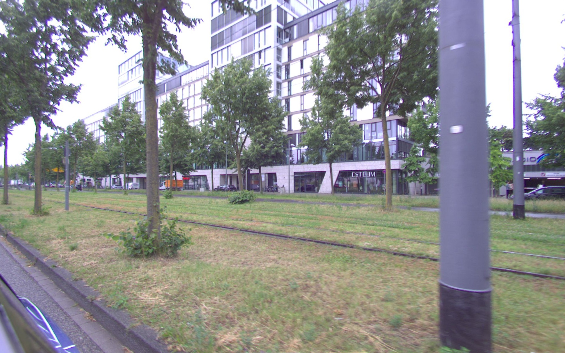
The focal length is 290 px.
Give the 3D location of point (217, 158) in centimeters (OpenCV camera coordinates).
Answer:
(-842, -223, 4087)

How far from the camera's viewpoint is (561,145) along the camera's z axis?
57.1 ft

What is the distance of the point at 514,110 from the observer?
1068 cm

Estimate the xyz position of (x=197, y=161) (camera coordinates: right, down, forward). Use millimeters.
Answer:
(-11245, -1884, 40823)

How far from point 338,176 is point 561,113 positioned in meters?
27.4

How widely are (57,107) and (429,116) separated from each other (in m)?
25.3

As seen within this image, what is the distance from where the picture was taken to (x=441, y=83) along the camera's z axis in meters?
2.24

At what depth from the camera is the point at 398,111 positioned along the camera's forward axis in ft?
53.1

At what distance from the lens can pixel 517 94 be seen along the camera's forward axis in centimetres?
1065

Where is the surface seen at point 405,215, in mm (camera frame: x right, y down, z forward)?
(5575, 1699, 12889)

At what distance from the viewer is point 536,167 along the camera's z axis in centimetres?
3687

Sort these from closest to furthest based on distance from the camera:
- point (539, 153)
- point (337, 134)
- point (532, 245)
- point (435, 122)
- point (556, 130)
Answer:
point (532, 245) → point (556, 130) → point (435, 122) → point (337, 134) → point (539, 153)

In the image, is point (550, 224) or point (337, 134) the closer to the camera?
point (550, 224)

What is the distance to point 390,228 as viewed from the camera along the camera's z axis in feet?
29.6

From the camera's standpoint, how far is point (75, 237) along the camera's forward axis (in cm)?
763

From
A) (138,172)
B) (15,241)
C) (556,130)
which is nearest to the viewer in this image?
(15,241)

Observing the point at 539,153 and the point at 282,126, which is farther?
the point at 539,153

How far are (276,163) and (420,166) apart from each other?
18.2 metres

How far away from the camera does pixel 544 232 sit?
857cm

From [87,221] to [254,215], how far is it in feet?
22.1

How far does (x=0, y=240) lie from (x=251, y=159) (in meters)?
26.2

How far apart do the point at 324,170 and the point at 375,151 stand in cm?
819

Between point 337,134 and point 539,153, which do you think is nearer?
point 337,134
